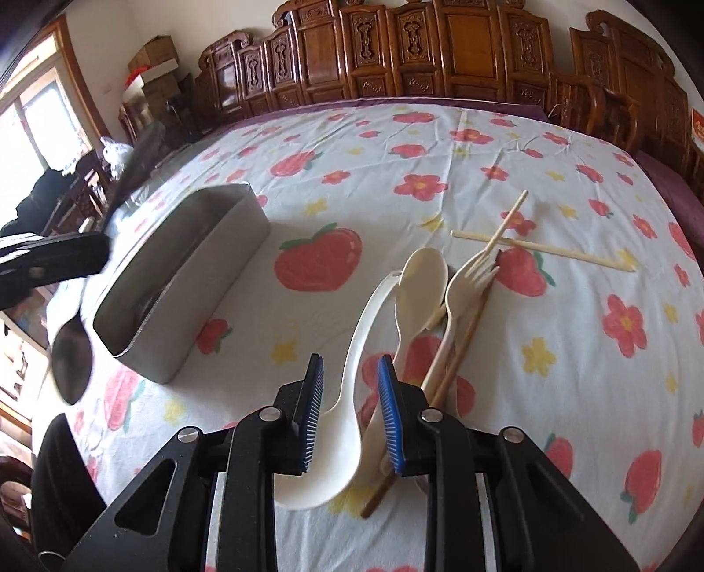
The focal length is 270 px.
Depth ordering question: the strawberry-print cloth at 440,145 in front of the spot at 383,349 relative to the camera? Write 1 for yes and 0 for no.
0
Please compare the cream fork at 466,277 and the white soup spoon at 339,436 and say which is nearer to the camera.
The white soup spoon.
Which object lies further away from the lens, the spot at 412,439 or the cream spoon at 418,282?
The cream spoon at 418,282.
